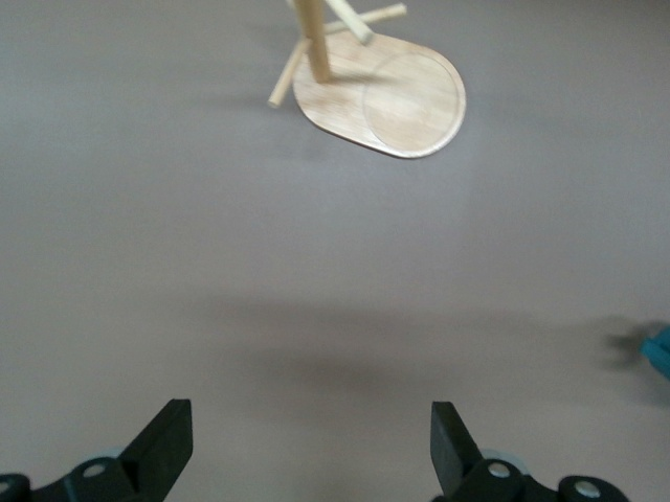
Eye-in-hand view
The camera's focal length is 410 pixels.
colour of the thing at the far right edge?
teal blue
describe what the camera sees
A wooden stand with pegs and a rounded base sits on a plain grey surface, with two black gripper fingers at the bottom and a bit of a teal object at the right edge.
Are my finger tips less than 100cm off from the rack located at (403,98)?
Yes
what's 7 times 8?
56
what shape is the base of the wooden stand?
It's an elongated shape with rounded ends.
